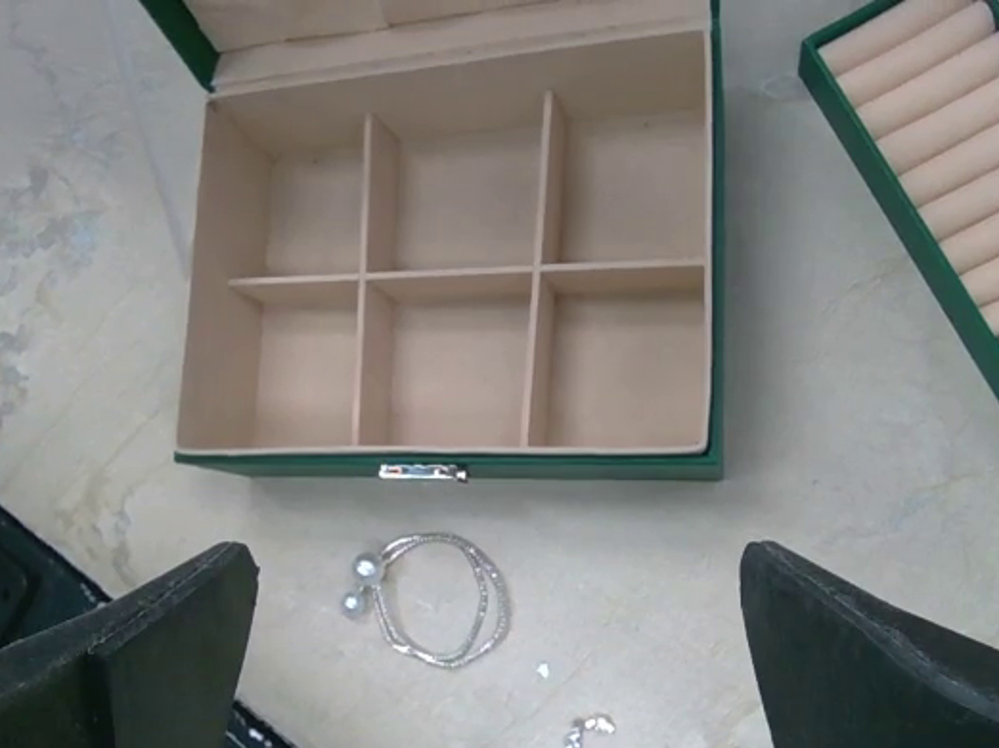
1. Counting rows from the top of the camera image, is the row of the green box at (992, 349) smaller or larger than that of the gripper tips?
Smaller.
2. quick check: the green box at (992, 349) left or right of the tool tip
Right.
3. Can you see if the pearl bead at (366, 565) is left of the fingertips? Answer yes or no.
Yes.
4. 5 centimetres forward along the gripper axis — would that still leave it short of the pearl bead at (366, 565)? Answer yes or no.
Yes.
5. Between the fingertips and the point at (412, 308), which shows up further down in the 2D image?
The fingertips.
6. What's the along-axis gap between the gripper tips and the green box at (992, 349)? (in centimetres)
About 15.0 centimetres.
